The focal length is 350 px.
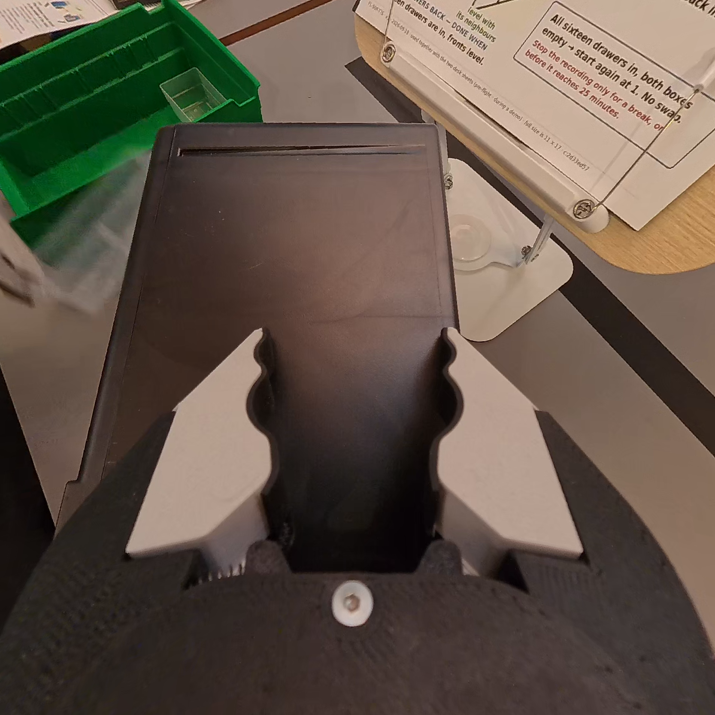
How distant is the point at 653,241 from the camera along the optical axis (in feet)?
0.72

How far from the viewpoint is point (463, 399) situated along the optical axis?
0.10 meters

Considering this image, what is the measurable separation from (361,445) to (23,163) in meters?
0.60

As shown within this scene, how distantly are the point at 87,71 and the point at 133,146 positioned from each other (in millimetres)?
83

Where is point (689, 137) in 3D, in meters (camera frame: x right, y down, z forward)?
(0.190, -0.125, 0.202)

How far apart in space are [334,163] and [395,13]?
0.19 meters

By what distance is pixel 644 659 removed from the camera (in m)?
0.05

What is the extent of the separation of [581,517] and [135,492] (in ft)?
0.28

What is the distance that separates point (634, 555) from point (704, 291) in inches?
19.50

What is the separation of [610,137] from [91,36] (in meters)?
0.56

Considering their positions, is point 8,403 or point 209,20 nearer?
point 8,403

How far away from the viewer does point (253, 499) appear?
2.64 inches

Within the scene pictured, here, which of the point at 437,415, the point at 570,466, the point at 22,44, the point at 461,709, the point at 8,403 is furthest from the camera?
the point at 22,44

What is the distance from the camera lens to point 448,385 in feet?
0.33

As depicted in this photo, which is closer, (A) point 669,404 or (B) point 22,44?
(A) point 669,404

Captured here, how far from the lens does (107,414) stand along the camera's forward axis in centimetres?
14.3

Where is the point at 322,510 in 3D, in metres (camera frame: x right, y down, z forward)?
(-0.013, 0.059, 0.130)

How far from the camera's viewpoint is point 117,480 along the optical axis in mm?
70

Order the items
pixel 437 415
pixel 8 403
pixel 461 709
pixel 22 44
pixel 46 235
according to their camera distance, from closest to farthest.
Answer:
1. pixel 461 709
2. pixel 437 415
3. pixel 46 235
4. pixel 8 403
5. pixel 22 44

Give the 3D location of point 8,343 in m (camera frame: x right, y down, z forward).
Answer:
(-0.395, -0.014, 0.390)

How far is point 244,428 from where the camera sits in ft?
0.27

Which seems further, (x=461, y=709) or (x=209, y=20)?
(x=209, y=20)

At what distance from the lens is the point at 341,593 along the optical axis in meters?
0.05
